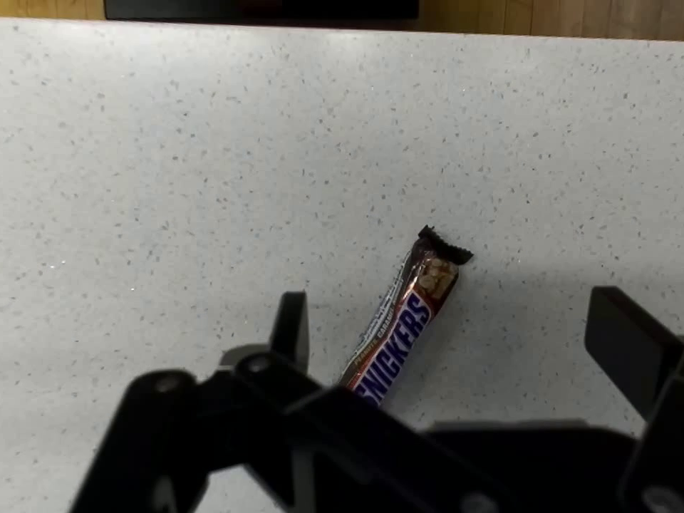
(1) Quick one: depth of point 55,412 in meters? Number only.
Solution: 0.322
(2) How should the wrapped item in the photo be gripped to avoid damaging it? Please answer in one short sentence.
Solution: It should be gripped gently across its narrow width so that the contents are not crushed.
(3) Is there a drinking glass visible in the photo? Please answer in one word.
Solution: No
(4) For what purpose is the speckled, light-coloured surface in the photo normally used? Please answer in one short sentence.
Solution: It normally serves as a flat surface on which to place items or carry out tasks.
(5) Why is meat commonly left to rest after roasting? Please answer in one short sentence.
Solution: Resting allows the meat to retain more of its juices when it is carved.
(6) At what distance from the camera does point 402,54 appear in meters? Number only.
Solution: 0.293
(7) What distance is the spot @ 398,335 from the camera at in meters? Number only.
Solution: 0.297
